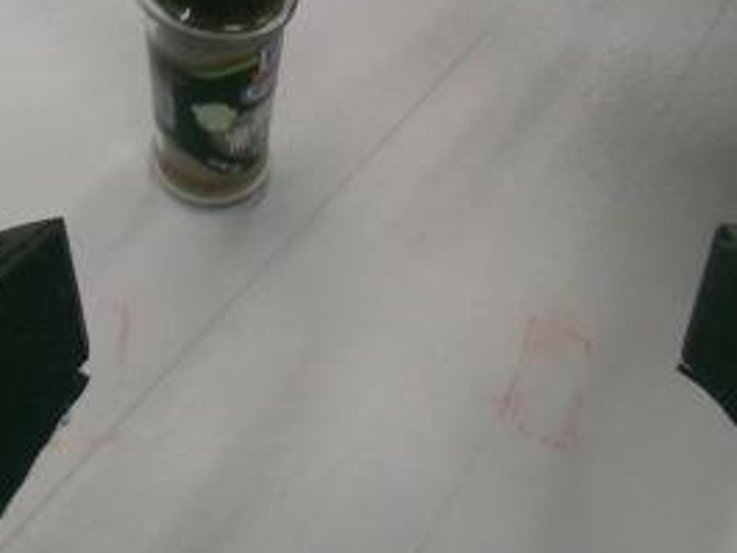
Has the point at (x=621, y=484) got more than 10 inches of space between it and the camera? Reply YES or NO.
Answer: NO
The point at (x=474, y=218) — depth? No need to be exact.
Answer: Estimated at 9 inches.
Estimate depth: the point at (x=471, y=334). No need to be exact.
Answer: The camera is 8 inches from the point at (x=471, y=334).
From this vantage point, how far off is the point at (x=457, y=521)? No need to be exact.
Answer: Roughly 7 inches from the viewpoint.
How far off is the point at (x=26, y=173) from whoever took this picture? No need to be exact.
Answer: Roughly 8 inches from the viewpoint.
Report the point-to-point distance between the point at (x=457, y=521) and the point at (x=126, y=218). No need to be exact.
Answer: Somewhere around 6 inches.
